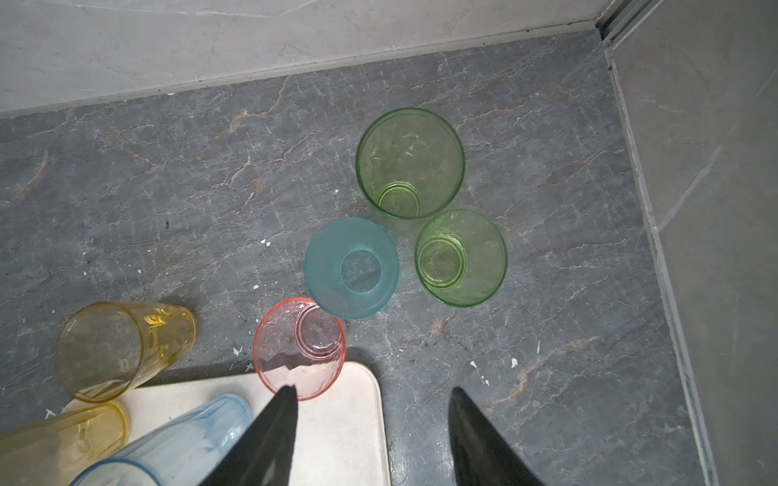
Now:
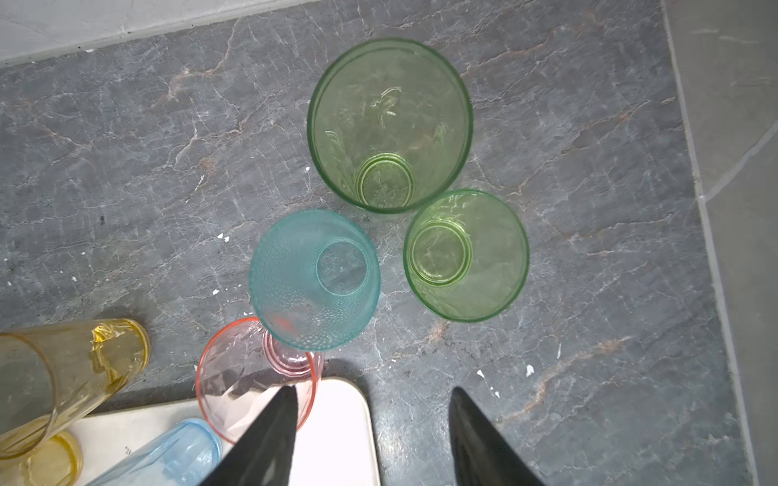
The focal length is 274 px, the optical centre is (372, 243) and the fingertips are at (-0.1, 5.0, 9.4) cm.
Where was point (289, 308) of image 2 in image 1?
[320, 302]
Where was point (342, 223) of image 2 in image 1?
[365, 234]
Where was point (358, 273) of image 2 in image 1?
[374, 276]
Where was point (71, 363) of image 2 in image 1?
[152, 330]
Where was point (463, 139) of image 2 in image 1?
[458, 174]
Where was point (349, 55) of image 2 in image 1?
[385, 116]
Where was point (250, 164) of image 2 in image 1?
[291, 185]
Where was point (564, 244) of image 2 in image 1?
[541, 259]
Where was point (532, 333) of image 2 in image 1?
[515, 331]
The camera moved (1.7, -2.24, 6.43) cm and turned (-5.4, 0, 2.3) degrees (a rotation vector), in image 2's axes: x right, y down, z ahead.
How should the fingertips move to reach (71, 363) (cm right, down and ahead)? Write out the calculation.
Same point in image 1: (152, 330)
Lens distortion: small
Corrected for the turn = (152, 330) rotated by (5.4, 0, -2.3) degrees = (161, 311)
Disparity in x = 161 − 71 = 90 px
Pixels from centre = 161 − 372 = -211 px
Depth = (focal length × move right − pixels from centre × move ahead) / disparity = (274 × 1.7 − (-211) × 6.43) / 90 = (465.8 − (-1356.73)) / 90 = 1822.53 / 90 = 20.3 cm
Right of the camera ≈ -22.4 cm
Down from the camera ≈ 8.4 cm
Offset = (right, down, depth) − fingertips = (-22.4, 8.4, 20.3) − (-0.1, 5.0, 9.4) = (-22.3, 3.4, 10.9) cm
Would closing now pinch that exact spot? no
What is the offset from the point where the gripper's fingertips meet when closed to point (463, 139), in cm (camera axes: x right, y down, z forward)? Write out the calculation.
Same point in image 1: (458, 174)
Lens distortion: small
Corrected for the turn = (458, 174) rotated by (5.4, 0, -2.3) degrees = (457, 142)
Disparity in x = 457 − 463 = -6 px, too small to triangulate
Depth by eye ≈ 13.7 cm
Right of the camera ≈ 4.6 cm
Down from the camera ≈ -4.9 cm
Offset = (right, down, depth) − fingertips = (4.6, -4.9, 13.7) − (-0.1, 5.0, 9.4) = (4.7, -9.9, 4.3) cm
Would closing now pinch that exact spot? no
